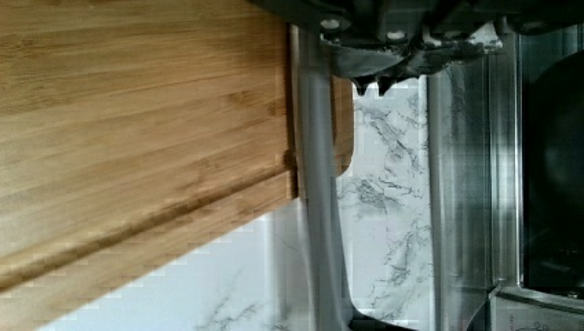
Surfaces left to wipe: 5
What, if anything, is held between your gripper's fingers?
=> Nothing appears to be held; only the surface below shows between the fingers.
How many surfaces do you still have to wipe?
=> 5 surfaces
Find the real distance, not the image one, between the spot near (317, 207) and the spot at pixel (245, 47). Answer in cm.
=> A string stretched from the spot near (317, 207) to the spot at pixel (245, 47) would measure 7.4 centimeters.
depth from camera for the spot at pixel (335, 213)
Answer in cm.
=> The spot at pixel (335, 213) is at a depth of 18.6 centimeters.
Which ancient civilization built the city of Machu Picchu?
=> The Inca
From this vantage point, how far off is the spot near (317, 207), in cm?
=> In this image, the depth of the spot near (317, 207) is roughly 18.2 centimeters.
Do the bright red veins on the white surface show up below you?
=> The veins on the white surface are grey, not red.
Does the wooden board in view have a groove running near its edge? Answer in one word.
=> Yes
